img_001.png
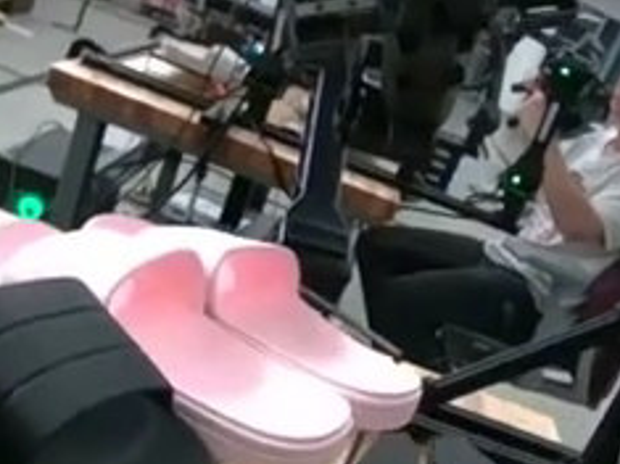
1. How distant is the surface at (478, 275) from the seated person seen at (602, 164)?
Estimated: 43.7 cm.
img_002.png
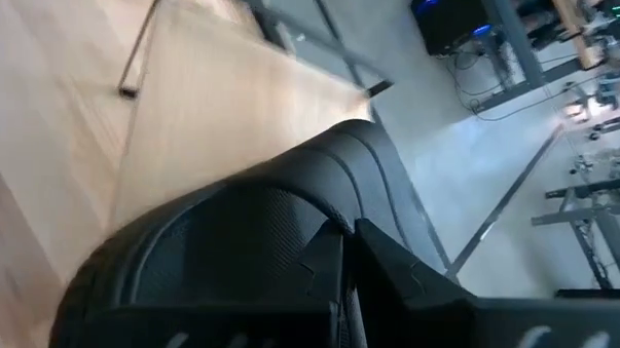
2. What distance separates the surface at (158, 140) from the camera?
20.0 cm, roughly.
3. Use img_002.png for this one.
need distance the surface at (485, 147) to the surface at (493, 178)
~27.6 cm
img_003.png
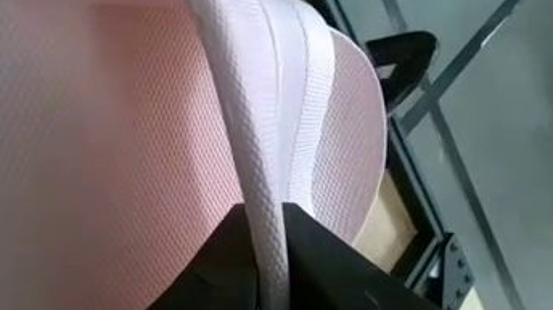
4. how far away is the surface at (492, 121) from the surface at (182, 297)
That's roughly 268.2 cm.
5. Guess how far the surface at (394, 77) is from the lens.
48.4 cm.
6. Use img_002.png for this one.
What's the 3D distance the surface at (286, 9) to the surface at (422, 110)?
It's about 117.4 cm.
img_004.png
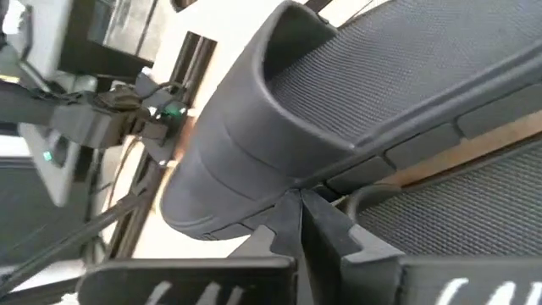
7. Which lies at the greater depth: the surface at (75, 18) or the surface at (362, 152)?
The surface at (75, 18), it's more distant.
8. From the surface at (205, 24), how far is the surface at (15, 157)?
Approximately 311.8 cm.
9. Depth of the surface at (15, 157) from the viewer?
Somewhere near 244.9 cm.
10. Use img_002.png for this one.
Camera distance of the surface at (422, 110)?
Estimated at 235.3 cm.
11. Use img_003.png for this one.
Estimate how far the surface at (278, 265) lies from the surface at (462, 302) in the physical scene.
Somewhere around 49.6 cm.
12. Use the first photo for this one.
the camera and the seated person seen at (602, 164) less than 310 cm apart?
yes
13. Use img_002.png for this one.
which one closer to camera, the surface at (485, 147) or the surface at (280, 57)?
The surface at (280, 57), it seems.
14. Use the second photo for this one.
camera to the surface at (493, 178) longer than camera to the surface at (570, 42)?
yes
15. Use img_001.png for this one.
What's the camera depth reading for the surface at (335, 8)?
Estimated at 64.3 cm.
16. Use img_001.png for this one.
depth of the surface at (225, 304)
It's roughly 53.8 cm from the lens.
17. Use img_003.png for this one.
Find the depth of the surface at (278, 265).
8.2 cm from the camera.
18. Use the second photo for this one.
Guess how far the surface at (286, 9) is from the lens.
175.8 cm or so.
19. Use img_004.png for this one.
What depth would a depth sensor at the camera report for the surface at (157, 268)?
Roughly 3.5 cm from the viewpoint.
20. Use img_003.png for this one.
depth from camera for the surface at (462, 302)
About 52.8 cm.
